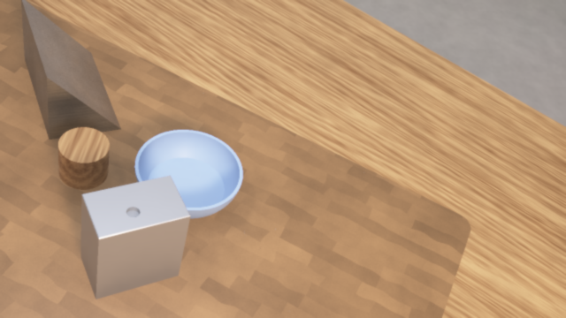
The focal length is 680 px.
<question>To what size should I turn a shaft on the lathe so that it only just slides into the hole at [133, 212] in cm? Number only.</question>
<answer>0.9</answer>
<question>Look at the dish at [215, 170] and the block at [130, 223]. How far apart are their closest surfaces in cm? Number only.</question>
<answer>1.0</answer>
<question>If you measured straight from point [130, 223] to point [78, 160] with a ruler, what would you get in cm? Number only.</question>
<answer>10.9</answer>
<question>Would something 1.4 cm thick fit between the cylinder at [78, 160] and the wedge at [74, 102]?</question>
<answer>yes</answer>
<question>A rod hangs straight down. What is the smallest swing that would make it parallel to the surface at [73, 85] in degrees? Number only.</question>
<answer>41</answer>
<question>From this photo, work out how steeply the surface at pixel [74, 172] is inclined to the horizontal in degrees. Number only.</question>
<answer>90</answer>
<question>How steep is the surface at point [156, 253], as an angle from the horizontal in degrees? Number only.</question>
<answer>90</answer>
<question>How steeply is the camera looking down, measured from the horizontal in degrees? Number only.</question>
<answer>45</answer>
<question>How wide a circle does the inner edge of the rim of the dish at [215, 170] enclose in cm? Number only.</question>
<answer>8.3</answer>
